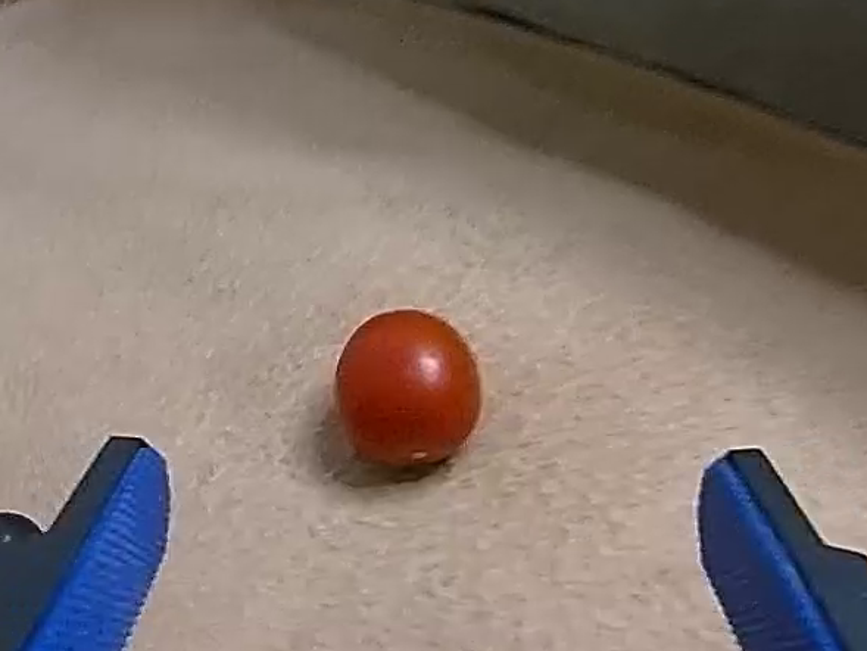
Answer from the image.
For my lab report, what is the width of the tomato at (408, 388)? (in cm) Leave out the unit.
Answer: 3.1
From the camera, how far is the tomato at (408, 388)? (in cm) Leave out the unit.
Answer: 18.1
